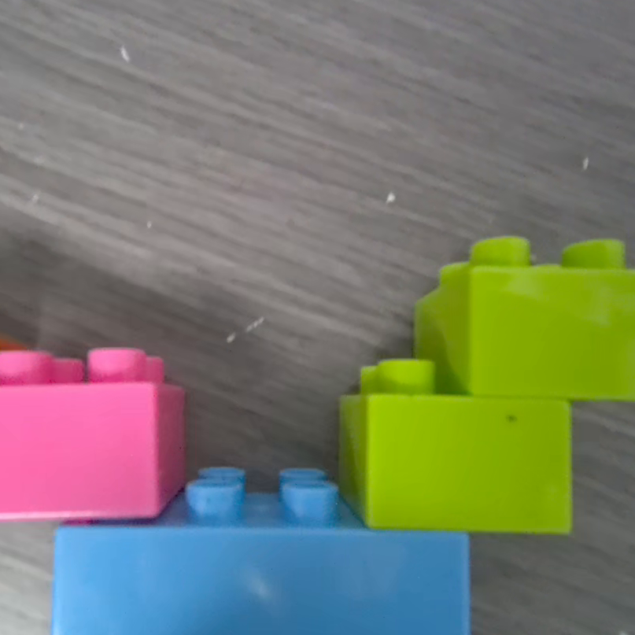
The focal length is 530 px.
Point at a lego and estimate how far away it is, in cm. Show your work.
Location: (247, 581)
Endpoints: (55, 570), (468, 573)
Size in pixels = sqrt((468 - 55)^2 + (573 - 570)^2) = 413 px
Real size ≈ 6.0 cm
Depth = focal length * real size / size in pixels = 530 * 6.0 / 413 = 7.7 cm
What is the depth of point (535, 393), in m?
0.078
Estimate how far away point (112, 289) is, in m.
0.113
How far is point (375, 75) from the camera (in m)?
0.117
